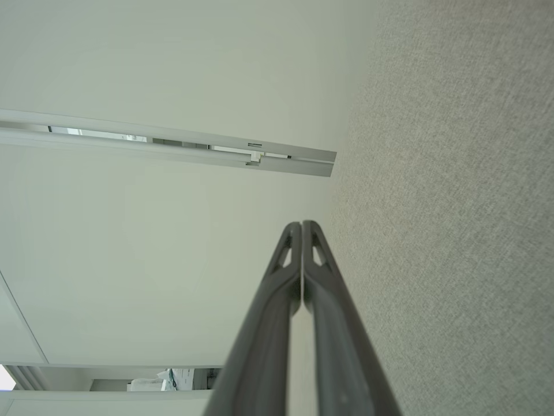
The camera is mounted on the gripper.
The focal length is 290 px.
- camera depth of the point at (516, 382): 13 centimeters
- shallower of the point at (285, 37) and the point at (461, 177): The point at (461, 177)
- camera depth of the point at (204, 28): 61 centimeters
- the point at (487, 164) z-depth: 16 centimeters
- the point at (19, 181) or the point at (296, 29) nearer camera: The point at (296, 29)
